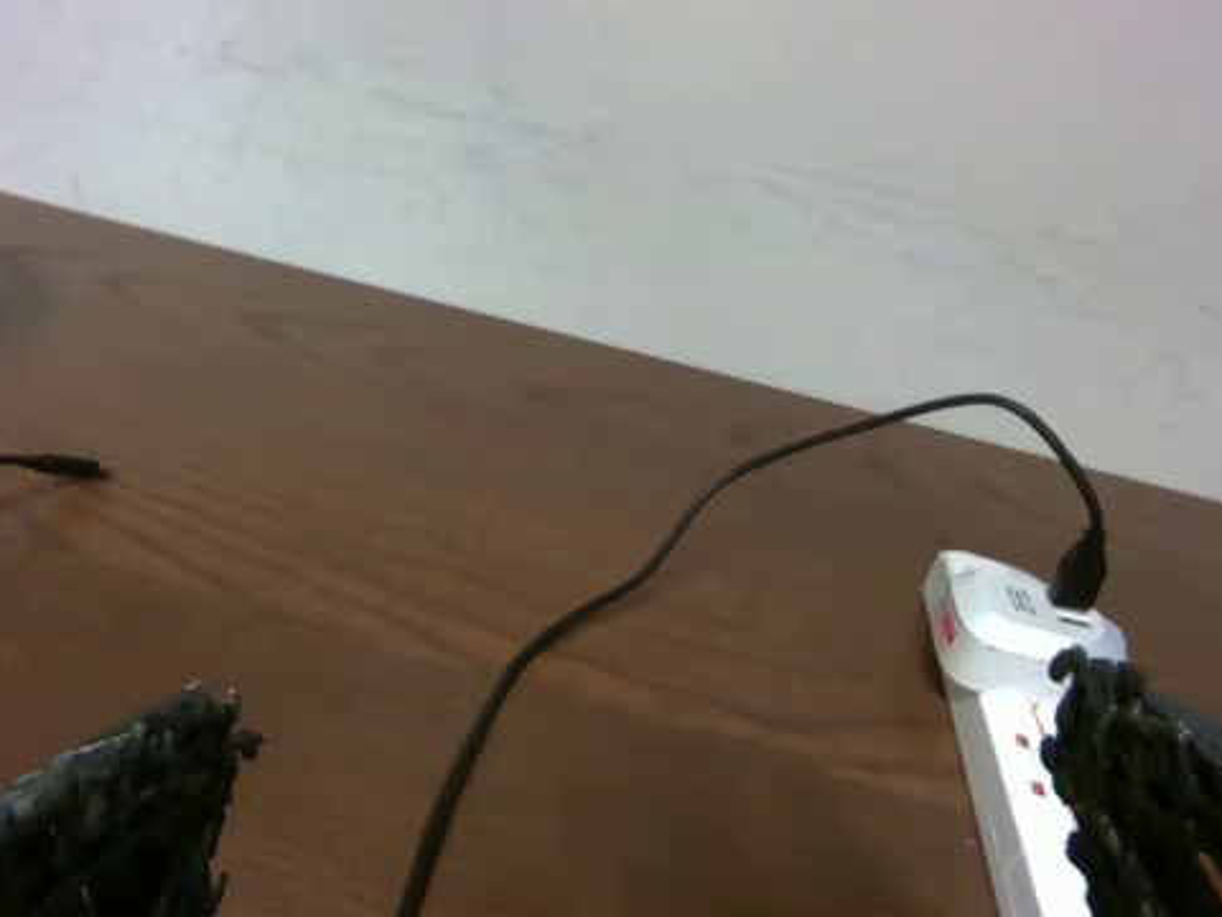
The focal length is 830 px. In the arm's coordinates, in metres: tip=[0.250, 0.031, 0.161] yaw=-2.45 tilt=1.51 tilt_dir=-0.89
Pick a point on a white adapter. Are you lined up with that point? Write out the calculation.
White adapter: pixel (999, 627)
Going straight down, the gripper lands: below the picture
Error right in the picture ≈ 0.170 m
Error up in the picture ≈ 0.191 m
Picture right, in the arm's axes = (cos(yaw), sin(yaw)) = (cos(-2.45), sin(-2.45)) = (-0.770, -0.638)
Picture up, in the arm's axes = (-sin(yaw), cos(yaw)) = (0.638, -0.770)
Move = error right × picture right + error up × picture up = 0.170 × (-0.770, -0.638) + 0.191 × (0.638, -0.770) = (-0.009, -0.256) m
Target = tip + move = (0.250, 0.031) + (-0.009, -0.256) = (0.241, -0.225) m
Distance to move = √((-0.009)² + (-0.256)²) = 0.256 m
Lined up (within 0.02 m)? 0.256 ≥ 0.02, so no
